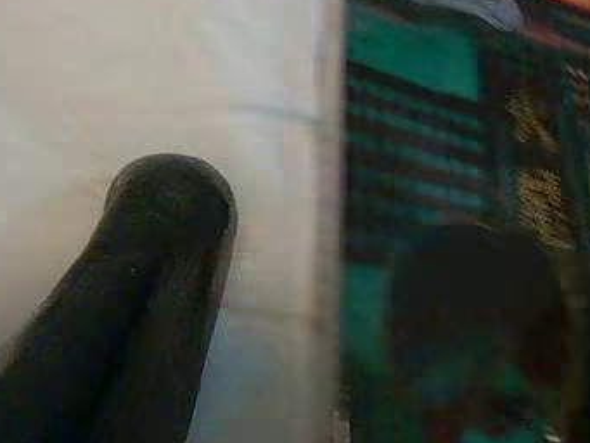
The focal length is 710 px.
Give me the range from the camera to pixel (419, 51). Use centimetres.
~12.2 cm
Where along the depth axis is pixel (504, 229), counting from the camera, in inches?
~4.4 in
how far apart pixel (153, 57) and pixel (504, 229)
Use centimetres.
~6.5 cm
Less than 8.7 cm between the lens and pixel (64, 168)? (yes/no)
No
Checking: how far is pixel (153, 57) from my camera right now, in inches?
~4.7 in
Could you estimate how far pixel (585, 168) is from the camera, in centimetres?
~11.9 cm
